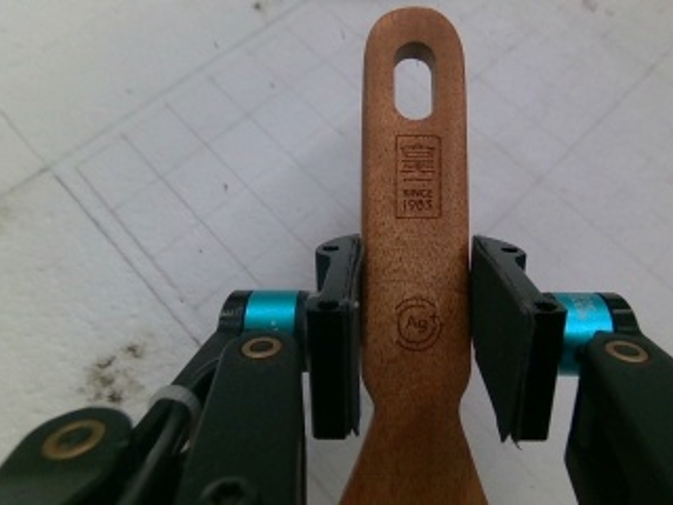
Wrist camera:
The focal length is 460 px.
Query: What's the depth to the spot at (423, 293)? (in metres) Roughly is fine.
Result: 0.09 metres
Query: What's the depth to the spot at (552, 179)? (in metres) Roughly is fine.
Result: 0.16 metres
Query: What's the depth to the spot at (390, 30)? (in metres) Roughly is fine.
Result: 0.10 metres
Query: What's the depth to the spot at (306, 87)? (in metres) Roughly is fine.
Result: 0.18 metres
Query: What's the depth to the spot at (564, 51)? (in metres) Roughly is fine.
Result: 0.18 metres
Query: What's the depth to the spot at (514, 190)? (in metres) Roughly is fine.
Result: 0.16 metres
